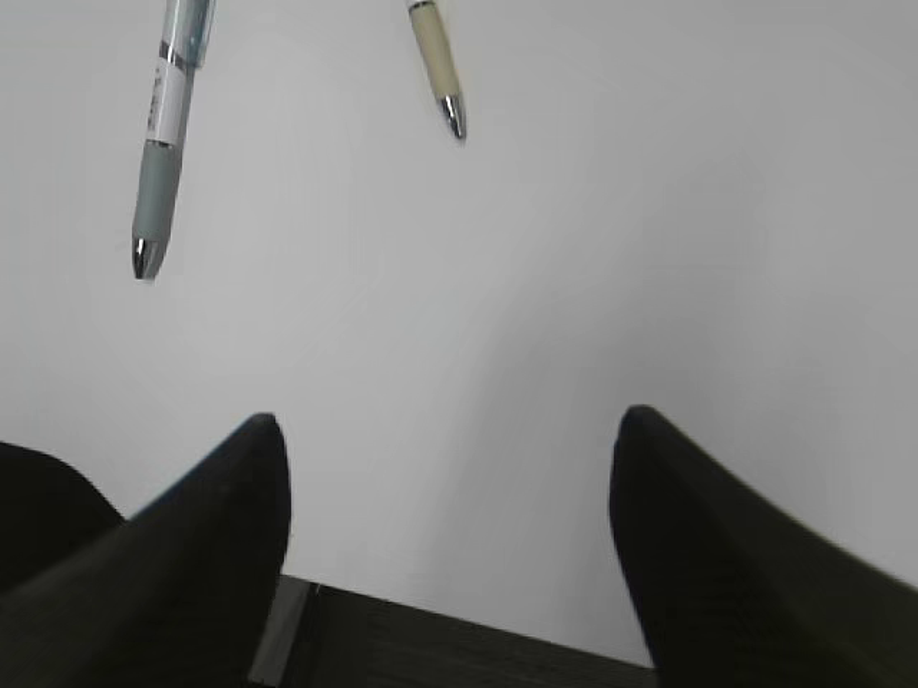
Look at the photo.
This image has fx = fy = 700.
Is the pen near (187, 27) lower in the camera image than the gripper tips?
No
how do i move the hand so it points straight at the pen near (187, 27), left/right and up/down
Left 0.102 m and up 0.062 m
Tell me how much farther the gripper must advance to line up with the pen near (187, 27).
Roughly 0.206 m
